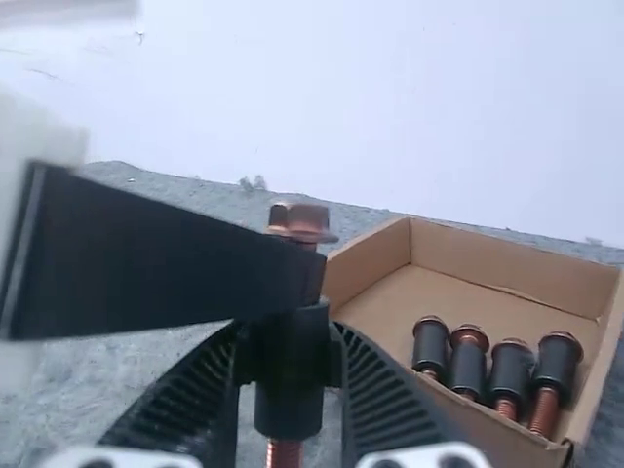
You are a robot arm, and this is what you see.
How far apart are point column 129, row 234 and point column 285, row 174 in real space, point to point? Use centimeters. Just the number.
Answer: 47.5
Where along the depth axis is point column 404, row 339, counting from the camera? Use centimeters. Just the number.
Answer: 26.5
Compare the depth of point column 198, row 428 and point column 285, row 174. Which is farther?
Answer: point column 285, row 174
